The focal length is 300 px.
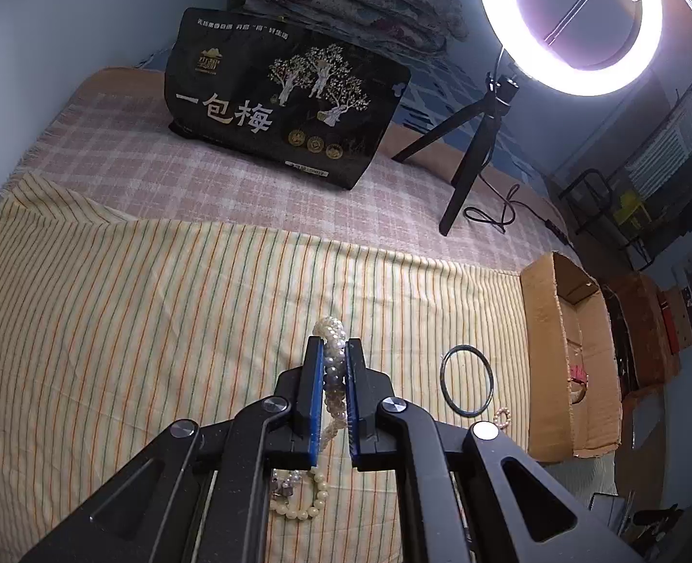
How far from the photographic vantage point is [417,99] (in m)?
0.59

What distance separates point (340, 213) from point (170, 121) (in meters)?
0.23

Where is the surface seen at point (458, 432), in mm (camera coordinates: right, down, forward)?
(32, 43, 73)

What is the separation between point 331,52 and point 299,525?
379mm

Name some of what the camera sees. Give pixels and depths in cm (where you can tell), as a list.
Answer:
- white pearl necklace [334, 377]
- black printed bag [283, 96]: 23.7 cm
- open cardboard box [568, 353]
- tripod [476, 149]: 29.5 cm
- striped cloth [138, 304]: 17.9 cm

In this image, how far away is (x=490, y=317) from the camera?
12.07 inches

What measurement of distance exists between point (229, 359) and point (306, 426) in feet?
0.46

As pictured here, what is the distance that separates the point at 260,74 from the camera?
221mm

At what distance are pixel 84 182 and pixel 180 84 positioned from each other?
138mm

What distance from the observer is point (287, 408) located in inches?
3.04

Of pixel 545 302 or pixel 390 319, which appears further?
pixel 545 302

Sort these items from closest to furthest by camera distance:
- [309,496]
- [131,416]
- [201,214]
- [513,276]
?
[131,416] < [309,496] < [201,214] < [513,276]

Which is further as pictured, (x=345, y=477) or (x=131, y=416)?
(x=345, y=477)

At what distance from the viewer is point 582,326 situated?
0.37m

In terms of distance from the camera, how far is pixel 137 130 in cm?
24.5

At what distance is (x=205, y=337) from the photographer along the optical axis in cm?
19.3

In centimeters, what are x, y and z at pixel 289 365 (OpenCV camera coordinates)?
(-4.1, 6.2, 20.9)

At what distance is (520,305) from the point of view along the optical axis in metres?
0.34
